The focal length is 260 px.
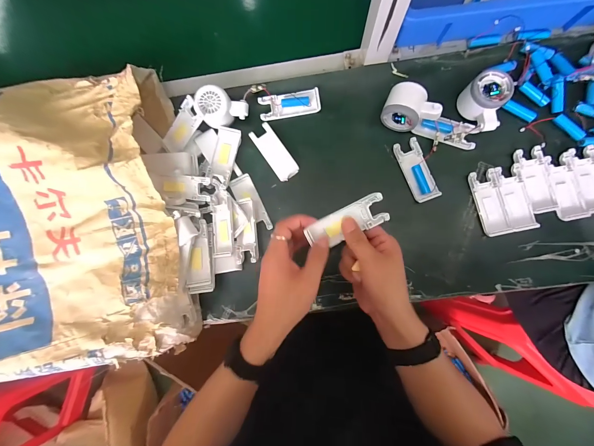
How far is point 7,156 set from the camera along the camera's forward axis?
0.360 meters

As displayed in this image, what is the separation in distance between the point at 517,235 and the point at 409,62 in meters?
0.336

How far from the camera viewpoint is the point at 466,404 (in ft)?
1.057

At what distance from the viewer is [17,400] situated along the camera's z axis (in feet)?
2.926

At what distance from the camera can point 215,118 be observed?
1.376 ft

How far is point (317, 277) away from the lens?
11.55 inches

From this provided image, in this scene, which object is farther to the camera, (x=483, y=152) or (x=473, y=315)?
(x=473, y=315)

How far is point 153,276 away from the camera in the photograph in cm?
38.0

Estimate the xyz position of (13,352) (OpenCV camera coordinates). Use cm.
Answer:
(-44.2, 20.3, 39.9)

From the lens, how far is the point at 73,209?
39.1 centimetres

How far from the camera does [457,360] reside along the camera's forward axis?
1.110 m

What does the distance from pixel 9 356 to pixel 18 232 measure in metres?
0.191

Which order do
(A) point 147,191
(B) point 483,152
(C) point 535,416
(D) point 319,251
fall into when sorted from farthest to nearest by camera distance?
(C) point 535,416 > (B) point 483,152 > (A) point 147,191 > (D) point 319,251

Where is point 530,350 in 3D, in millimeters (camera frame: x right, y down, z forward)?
(622, 338, 679)

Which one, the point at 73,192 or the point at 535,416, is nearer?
the point at 73,192

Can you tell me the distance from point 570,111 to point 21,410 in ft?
7.457

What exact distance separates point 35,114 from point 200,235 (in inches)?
11.66

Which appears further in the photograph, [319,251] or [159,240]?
[159,240]

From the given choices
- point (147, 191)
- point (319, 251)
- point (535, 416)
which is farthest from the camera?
point (535, 416)

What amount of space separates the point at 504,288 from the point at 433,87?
0.353 metres

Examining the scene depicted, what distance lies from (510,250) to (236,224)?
0.444 metres

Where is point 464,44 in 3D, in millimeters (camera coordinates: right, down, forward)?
(294, -314, 449)

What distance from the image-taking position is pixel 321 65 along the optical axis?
0.467 m
